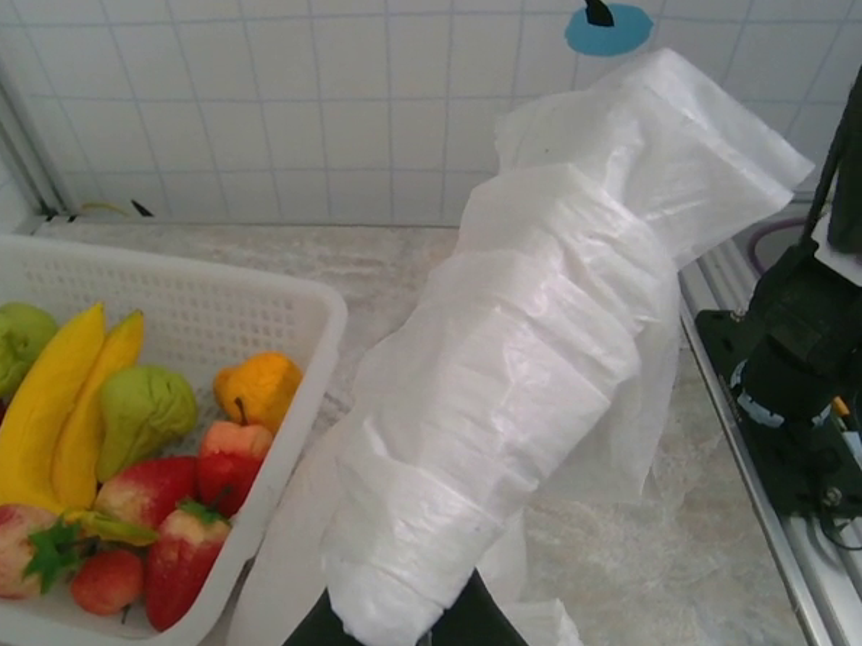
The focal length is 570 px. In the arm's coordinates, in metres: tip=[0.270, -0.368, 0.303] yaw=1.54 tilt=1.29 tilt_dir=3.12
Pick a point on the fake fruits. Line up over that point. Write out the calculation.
Fake fruits: pixel (110, 462)
Spot straight below the gripper: below the image
Gap right in the image ~ -0.213 m
Gap up in the image ~ 0.175 m
Image right, in the arm's axes = (cos(yaw), sin(yaw)) = (cos(1.54), sin(1.54)) = (0.031, 1.000)
Image up, in the arm's axes = (-sin(yaw), cos(yaw)) = (-1.000, 0.031)
Move = gap right * image right + gap up * image up = -0.213 * (0.031, 1.000) + 0.175 * (-1.000, 0.031) = (-0.182, -0.208) m
Target = tip + move = (0.270, -0.368) + (-0.182, -0.208) = (0.088, -0.576) m
Distance to move = sqrt((-0.182)**2 + (-0.208)**2) = 0.276 m
Already lined up (within 0.02 m)? 0.276 >= 0.02, so no
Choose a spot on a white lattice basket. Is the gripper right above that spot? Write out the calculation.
White lattice basket: pixel (299, 294)
Spot straight below the gripper: below the image
Gap right in the image ~ -0.079 m
Gap up in the image ~ 0.268 m
Image right, in the arm's axes = (cos(yaw), sin(yaw)) = (cos(1.54), sin(1.54)) = (0.031, 1.000)
Image up, in the arm's axes = (-sin(yaw), cos(yaw)) = (-1.000, 0.031)
Move = gap right * image right + gap up * image up = -0.079 * (0.031, 1.000) + 0.268 * (-1.000, 0.031) = (-0.270, -0.071) m
Target = tip + move = (0.270, -0.368) + (-0.270, -0.071) = (0.000, -0.439) m
Distance to move = sqrt((-0.270)**2 + (-0.071)**2) = 0.279 m
Lined up (within 0.02 m)? 0.279 >= 0.02, so no
